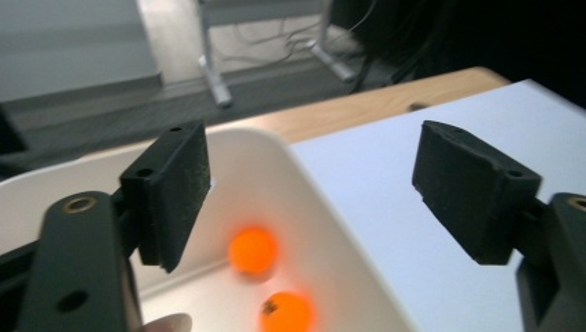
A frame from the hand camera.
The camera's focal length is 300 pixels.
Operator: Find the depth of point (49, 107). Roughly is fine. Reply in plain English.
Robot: About 144 cm from the camera.
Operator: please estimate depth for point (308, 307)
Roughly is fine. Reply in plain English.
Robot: The camera is 23 cm from point (308, 307).
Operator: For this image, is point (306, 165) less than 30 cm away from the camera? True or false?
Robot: false
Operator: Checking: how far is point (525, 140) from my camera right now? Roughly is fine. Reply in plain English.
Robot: I'd say 46 cm.
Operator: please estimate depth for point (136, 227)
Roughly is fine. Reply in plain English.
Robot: It's roughly 8 cm from the lens.
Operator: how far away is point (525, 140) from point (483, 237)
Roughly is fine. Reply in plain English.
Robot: Around 50 cm.
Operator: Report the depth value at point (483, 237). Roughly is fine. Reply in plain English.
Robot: Estimated at 8 cm.
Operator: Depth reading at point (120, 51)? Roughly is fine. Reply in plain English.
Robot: Looks like 142 cm.
